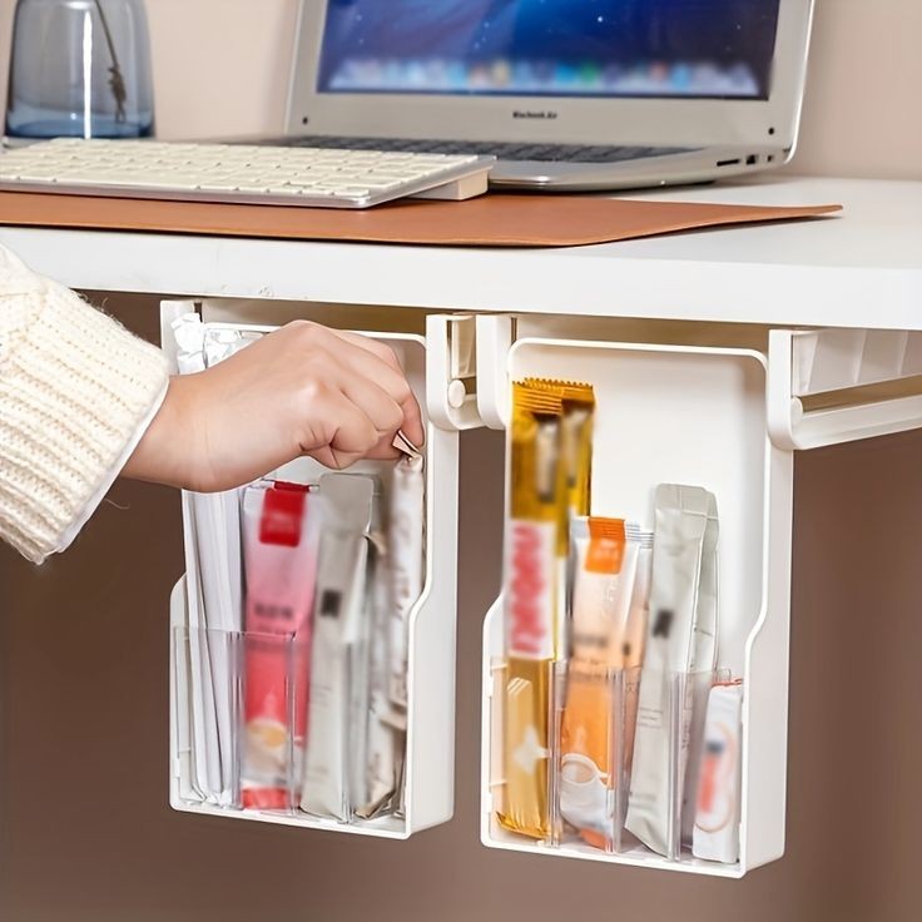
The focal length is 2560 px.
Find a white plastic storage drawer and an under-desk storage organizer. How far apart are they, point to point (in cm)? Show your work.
White plastic storage drawer: pixel (753, 545), depth ~ 107.9 cm
Under-desk storage organizer: pixel (229, 650), depth ~ 115.0 cm
Difference across the image ~ 23.3 cm
Depth difference = 115.0 - 107.9 = 7.1 cm
Total distance = sqrt(difference across the image**2 + depth difference**2) = sqrt(23.3**2 + 7.1**2) = 24.4 cm
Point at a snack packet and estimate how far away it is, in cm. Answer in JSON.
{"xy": [531, 605], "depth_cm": 110.1}
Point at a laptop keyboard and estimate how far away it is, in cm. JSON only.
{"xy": [491, 147], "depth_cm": 142.1}
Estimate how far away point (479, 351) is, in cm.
107.5
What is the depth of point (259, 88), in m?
1.647
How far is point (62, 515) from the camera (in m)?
1.006
